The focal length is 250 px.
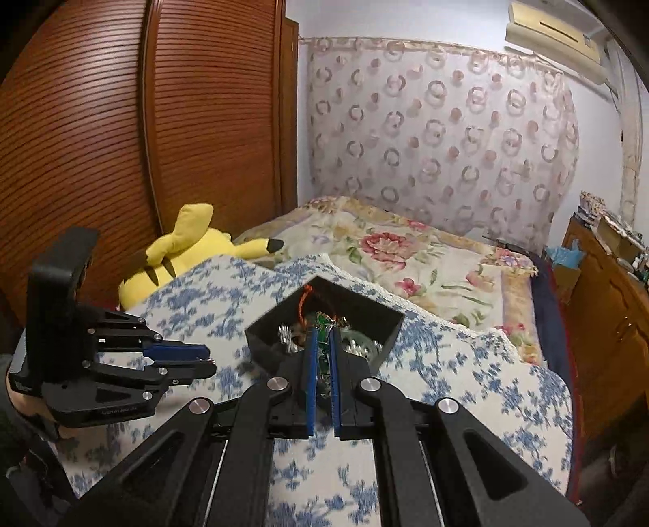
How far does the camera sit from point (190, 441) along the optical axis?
0.151 feet

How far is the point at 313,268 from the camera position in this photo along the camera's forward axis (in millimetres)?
802

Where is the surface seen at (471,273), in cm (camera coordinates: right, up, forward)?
(63.0, 0.1, 93.7)

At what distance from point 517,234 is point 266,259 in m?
1.880

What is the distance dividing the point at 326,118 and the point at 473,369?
2197 millimetres

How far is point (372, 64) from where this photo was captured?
1443mm

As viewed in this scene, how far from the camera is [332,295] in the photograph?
32.2cm

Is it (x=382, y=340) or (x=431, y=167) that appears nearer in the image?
(x=382, y=340)

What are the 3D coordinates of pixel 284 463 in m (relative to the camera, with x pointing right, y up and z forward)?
(-0.036, -0.176, 0.180)

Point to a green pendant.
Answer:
[323,357]

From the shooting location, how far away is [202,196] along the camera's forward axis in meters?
0.908

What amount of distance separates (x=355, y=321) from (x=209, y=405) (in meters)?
0.261

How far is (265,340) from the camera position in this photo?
28.0 centimetres

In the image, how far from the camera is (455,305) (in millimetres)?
771

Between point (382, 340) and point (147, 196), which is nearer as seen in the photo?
point (382, 340)

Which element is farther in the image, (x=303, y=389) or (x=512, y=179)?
(x=512, y=179)

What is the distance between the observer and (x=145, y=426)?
0.605 feet

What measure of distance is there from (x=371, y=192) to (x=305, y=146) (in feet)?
2.471
